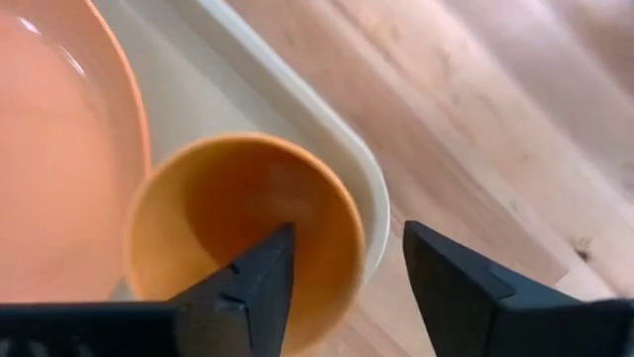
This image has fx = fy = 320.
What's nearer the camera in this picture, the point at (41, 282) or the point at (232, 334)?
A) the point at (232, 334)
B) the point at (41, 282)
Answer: A) the point at (232, 334)
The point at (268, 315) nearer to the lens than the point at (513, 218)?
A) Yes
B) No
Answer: A) Yes
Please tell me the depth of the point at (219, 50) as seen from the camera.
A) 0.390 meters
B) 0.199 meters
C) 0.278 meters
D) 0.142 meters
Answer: B) 0.199 meters
